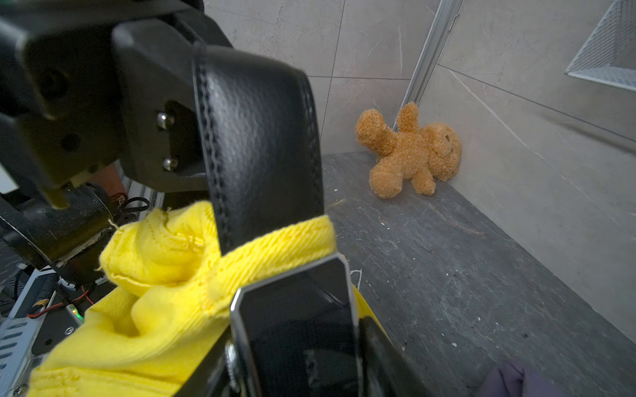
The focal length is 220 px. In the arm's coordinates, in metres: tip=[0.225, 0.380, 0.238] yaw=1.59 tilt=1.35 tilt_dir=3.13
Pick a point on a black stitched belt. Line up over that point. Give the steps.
Black stitched belt: at (262, 138)
Going straight down, the gripper lands at: (308, 325)
Offset right in the image ~ -0.024 m
Offset up in the image ~ 0.018 m
Image right, in the arm's axes = (cos(yaw), sin(yaw)) = (cos(1.59), sin(1.59)) = (-0.019, 1.000)
Image up, in the arm's axes = (-sin(yaw), cos(yaw)) = (-1.000, -0.019)
Move = offset right * image right + offset up * image up = -0.024 * (-0.019, 1.000) + 0.018 * (-1.000, -0.019) = (-0.018, -0.024) m
New position = tip + move = (0.225, 0.380) + (-0.018, -0.024) = (0.207, 0.356) m
Distance to move = sqrt((-0.018)**2 + (-0.024)**2) = 0.030 m
Lined up to begin with (within 0.02 m)? 0.030 >= 0.02, so no
